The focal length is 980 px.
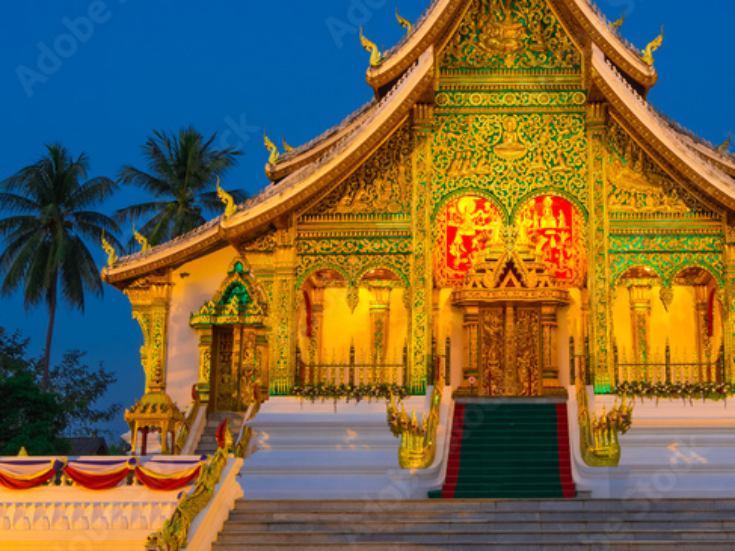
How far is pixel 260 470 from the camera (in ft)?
52.8

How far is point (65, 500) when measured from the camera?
554 inches

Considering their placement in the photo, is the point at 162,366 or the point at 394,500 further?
the point at 162,366

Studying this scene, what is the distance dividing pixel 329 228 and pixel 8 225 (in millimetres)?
22114

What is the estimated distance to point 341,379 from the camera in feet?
70.4

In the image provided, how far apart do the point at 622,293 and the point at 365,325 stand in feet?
18.9

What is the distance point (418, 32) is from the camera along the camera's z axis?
1990 centimetres

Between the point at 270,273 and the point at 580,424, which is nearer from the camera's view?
the point at 580,424

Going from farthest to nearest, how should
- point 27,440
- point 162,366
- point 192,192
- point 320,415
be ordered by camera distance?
point 192,192
point 27,440
point 162,366
point 320,415

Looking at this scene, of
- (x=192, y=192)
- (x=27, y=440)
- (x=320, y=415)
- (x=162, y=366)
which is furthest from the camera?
(x=192, y=192)

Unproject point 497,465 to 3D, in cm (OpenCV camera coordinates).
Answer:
(212, 311, 1587)

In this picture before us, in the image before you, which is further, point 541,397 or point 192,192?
point 192,192

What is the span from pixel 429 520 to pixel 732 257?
27.2 feet

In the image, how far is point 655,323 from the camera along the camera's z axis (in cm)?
2118

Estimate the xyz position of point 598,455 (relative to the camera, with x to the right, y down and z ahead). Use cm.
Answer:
(368, 288, 1533)

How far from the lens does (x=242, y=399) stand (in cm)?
2109

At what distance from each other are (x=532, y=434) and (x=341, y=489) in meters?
3.66

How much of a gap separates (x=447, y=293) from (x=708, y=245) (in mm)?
5277

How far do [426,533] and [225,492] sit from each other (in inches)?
121

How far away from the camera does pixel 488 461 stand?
16109 millimetres

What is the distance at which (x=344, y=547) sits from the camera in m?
13.3

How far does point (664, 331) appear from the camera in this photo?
21.1m

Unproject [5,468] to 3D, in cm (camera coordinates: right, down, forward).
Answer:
(-497, 268, 1446)
